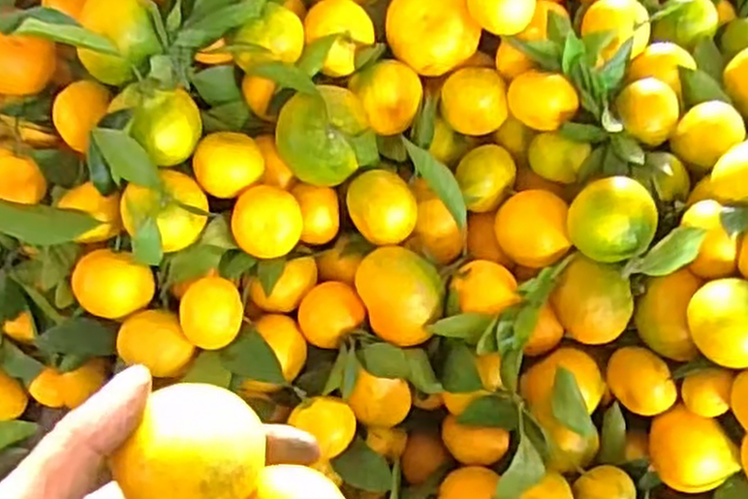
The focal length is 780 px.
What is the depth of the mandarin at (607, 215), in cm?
59.5
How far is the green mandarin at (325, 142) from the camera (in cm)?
60.2
